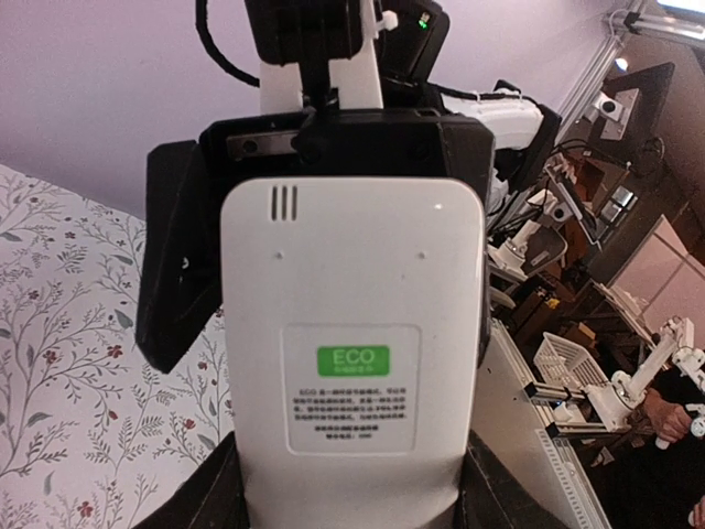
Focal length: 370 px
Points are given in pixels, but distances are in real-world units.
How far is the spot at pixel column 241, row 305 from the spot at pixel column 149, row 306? approx. 3.4 centimetres
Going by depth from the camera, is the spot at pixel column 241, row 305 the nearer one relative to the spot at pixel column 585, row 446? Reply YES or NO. YES
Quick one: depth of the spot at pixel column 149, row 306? approx. 8.9 centimetres
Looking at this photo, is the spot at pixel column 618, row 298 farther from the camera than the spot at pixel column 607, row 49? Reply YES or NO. YES
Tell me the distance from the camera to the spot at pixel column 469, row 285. approx. 7.5 centimetres
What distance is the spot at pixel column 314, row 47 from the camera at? approx. 11.3 centimetres
